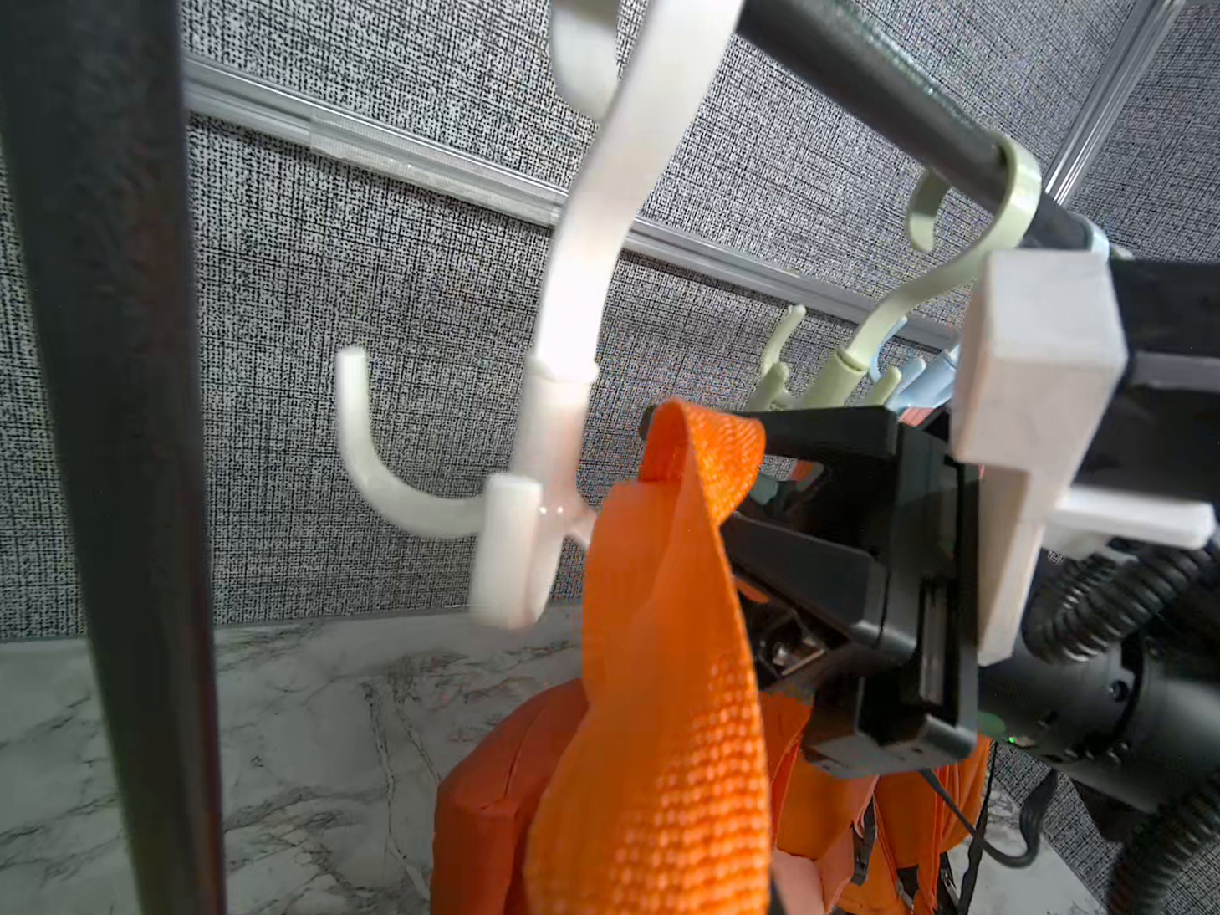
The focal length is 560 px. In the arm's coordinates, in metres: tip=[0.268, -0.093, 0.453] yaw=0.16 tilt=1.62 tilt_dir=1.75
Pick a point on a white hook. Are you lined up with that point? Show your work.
White hook: pixel (665, 66)
Where the gripper would land if lowered vertically: below the picture
Offset right in the picture ~ -0.034 m
Offset up in the picture ~ 0.017 m
Picture right, in the arm's axes = (cos(yaw), sin(yaw)) = (cos(0.16), sin(0.16)) = (0.987, 0.159)
Picture up, in the arm's axes = (-sin(yaw), cos(yaw)) = (-0.159, 0.987)
Move = offset right * picture right + offset up * picture up = -0.034 * (0.987, 0.159) + 0.017 * (-0.159, 0.987) = (-0.036, 0.011) m
Goal = tip + move = (0.268, -0.093) + (-0.036, 0.011) = (0.232, -0.082) m
Distance to move = sqrt((-0.036)**2 + 0.011**2) = 0.038 m
Lined up (within 0.02 m)? 0.038 >= 0.02, so no
